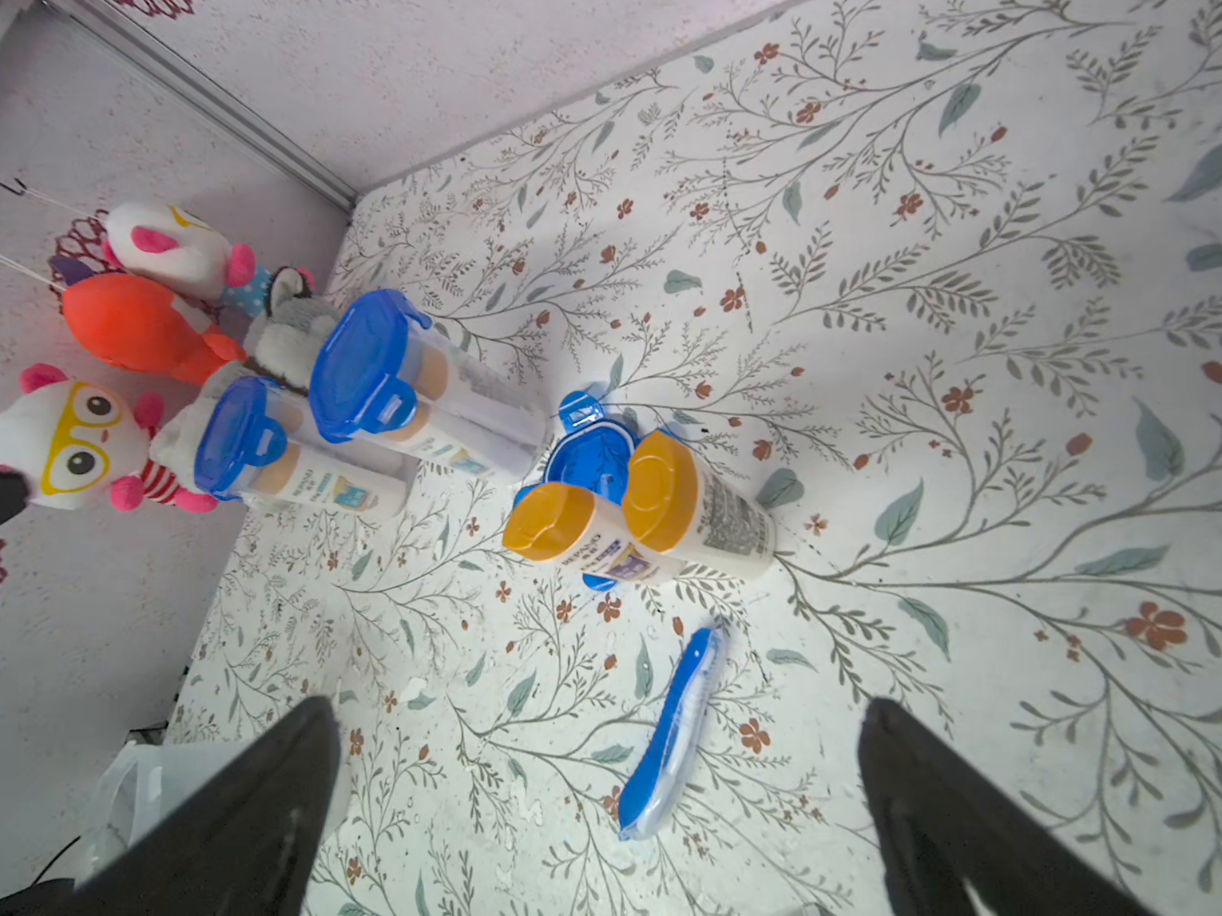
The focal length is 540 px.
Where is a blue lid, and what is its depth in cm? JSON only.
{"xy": [359, 394], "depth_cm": 30.3}
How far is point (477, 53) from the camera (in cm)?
56.1
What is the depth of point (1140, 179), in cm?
24.9
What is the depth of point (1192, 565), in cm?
20.2
